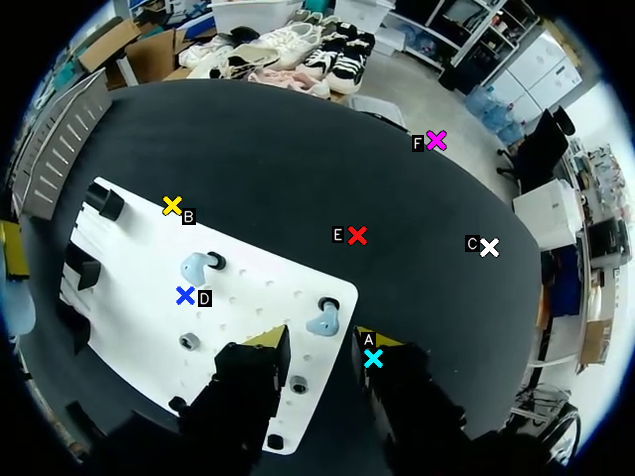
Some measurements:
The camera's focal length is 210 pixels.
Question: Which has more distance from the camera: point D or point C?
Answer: That would be point C.

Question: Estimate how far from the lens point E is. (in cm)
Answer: Roughly 16.2 centimetres.

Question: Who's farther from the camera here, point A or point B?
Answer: Point B.

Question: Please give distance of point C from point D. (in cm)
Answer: approx 30.9 centimetres

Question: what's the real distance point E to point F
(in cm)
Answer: Somewhere around 163.3 centimetres.

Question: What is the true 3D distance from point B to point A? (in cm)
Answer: About 17.7 centimetres, straight-line.

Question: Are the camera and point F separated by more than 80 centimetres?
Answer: yes

